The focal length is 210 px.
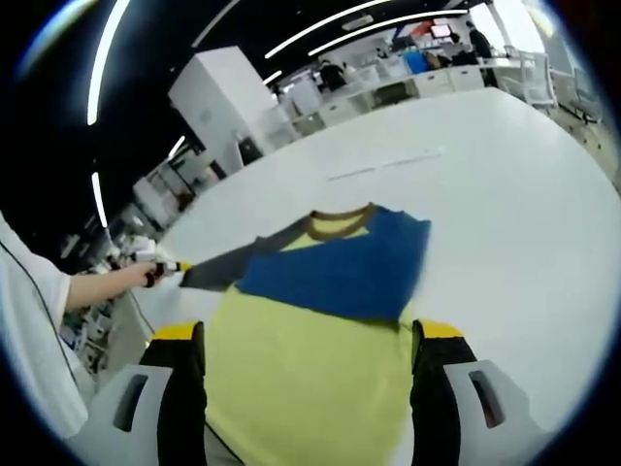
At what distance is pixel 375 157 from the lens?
0.478 m

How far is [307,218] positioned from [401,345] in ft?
0.989

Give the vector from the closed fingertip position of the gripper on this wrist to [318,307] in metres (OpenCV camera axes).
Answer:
(0.004, 0.039, 0.125)

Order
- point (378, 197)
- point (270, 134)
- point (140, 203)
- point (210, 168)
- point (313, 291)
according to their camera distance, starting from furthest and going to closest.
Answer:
point (140, 203) → point (210, 168) → point (270, 134) → point (378, 197) → point (313, 291)

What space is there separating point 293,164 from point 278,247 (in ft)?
1.589

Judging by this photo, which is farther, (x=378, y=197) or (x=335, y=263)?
(x=378, y=197)

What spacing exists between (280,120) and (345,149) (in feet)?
7.302

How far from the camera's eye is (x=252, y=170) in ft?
3.762

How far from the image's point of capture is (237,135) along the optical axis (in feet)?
8.754

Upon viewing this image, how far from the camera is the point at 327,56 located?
457.7 centimetres

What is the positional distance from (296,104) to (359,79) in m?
0.848

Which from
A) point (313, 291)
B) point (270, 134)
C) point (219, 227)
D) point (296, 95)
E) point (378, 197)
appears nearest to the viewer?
point (313, 291)

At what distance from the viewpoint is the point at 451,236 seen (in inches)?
8.56

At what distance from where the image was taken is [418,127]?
482 mm

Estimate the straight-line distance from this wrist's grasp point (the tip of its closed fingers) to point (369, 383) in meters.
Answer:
0.103

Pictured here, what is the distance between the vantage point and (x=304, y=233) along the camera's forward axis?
1.280ft

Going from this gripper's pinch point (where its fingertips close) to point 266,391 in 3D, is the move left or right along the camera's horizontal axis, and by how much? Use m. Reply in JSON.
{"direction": "left", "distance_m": 0.060}

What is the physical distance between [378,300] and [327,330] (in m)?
0.070

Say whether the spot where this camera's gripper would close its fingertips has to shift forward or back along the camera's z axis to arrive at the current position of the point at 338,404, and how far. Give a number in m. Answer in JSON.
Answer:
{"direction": "forward", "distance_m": 0.021}

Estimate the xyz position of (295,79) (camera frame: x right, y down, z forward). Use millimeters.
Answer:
(-291, -4052, 4314)

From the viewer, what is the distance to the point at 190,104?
2449mm

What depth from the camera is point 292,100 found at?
2.268m

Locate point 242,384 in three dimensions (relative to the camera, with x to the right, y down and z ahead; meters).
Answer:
(-0.087, 0.204, 0.212)

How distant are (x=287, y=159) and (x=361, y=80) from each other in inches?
67.06

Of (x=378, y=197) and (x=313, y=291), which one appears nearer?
(x=313, y=291)

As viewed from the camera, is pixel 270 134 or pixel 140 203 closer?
pixel 270 134

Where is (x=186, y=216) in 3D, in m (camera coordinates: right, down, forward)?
(-0.948, -0.137, 1.437)
